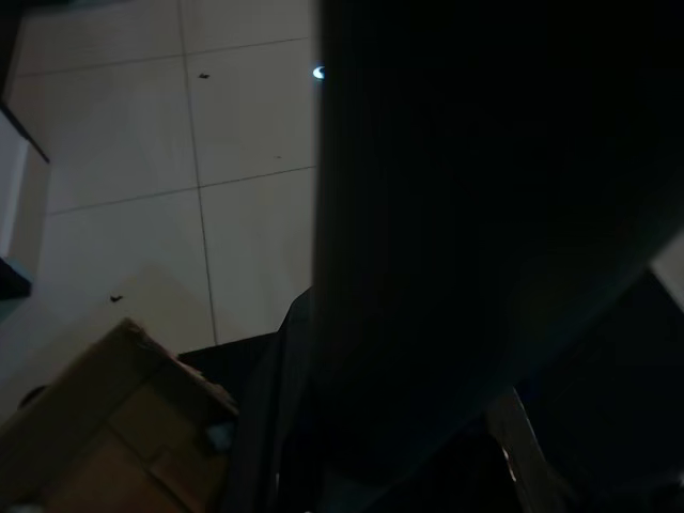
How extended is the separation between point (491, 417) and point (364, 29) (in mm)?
58

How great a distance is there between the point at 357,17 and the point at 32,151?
119.1 cm

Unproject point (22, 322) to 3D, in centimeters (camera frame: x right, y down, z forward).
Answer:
(-62.0, 13.1, 83.8)

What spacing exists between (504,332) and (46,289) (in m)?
1.032

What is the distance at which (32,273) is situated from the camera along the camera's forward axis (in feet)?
2.895

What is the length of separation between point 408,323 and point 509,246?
0.016m

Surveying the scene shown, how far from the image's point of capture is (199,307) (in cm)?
86.9

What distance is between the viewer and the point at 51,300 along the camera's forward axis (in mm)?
862

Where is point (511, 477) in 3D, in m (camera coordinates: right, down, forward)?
(0.024, 0.031, 0.060)

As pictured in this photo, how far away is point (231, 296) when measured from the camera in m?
0.885

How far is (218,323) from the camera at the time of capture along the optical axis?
2.802ft

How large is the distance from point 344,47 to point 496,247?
2.6 cm

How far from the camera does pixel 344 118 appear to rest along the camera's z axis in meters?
0.047

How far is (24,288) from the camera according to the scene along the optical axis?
0.858 meters

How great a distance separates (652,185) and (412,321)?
29 millimetres

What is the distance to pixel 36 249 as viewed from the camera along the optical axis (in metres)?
0.913

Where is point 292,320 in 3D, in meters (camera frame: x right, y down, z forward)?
(-0.010, 0.012, 0.082)

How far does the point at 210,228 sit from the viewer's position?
96.5cm
